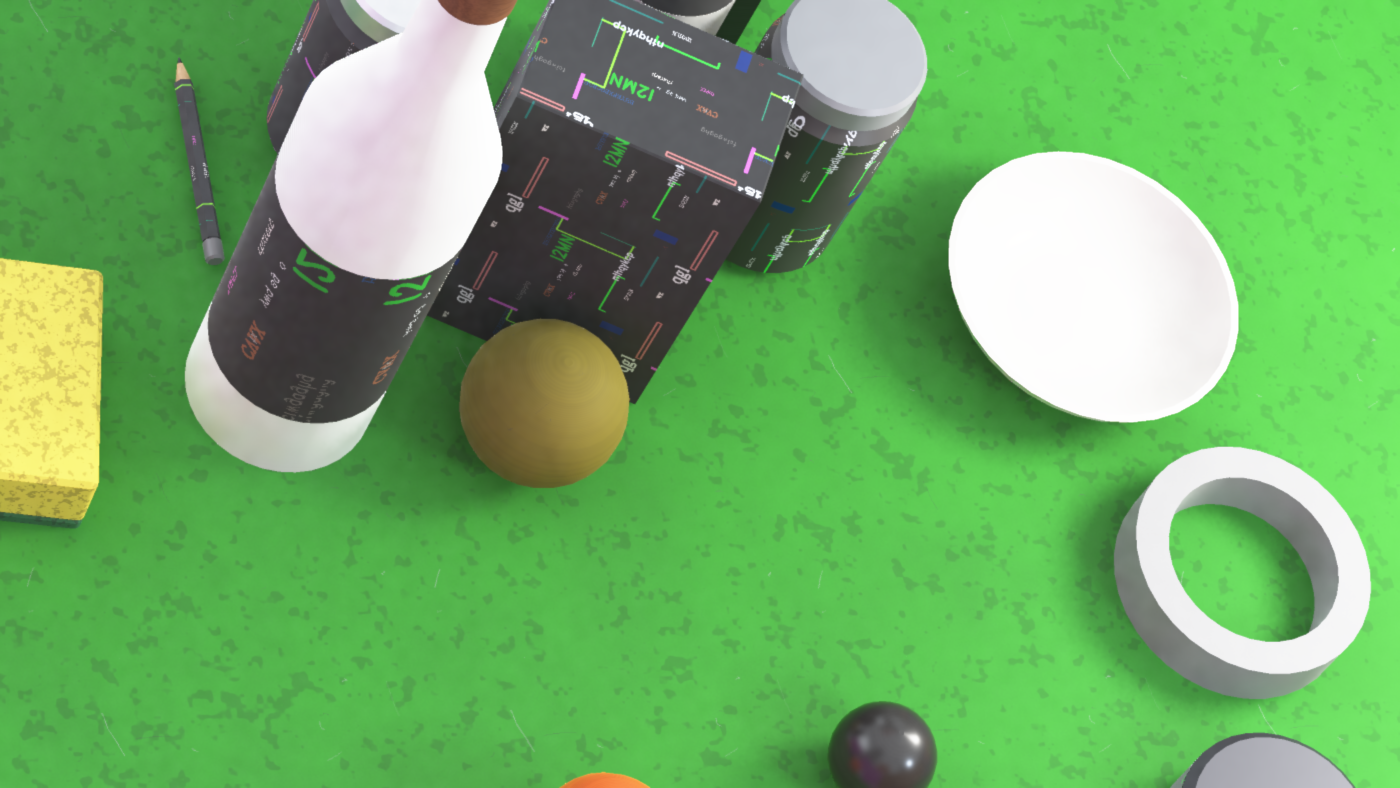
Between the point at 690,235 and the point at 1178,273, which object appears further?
the point at 1178,273

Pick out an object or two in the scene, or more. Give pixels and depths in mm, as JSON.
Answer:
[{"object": "box", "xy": [618, 179], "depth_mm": 1787}]

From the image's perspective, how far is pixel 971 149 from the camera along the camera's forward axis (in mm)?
2024

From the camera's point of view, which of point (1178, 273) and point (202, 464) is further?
point (1178, 273)

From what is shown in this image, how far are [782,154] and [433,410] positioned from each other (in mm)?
173

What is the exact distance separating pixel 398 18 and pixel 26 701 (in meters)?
0.297

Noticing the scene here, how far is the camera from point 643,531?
187.7 centimetres

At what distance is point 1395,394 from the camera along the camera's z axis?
6.663 feet

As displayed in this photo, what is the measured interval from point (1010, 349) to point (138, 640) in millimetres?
407

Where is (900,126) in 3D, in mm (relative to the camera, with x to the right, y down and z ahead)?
(80, -107, 1880)

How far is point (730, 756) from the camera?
1839 mm

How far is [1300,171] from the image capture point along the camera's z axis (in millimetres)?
2075

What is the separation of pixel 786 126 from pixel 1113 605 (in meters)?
0.243

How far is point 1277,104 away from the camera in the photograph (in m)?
2.090

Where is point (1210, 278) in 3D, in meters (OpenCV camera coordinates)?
(0.217, -0.049, 1.999)

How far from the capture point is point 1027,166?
78.41 inches

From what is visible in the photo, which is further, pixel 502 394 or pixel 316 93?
pixel 502 394

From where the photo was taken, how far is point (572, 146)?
5.834 ft
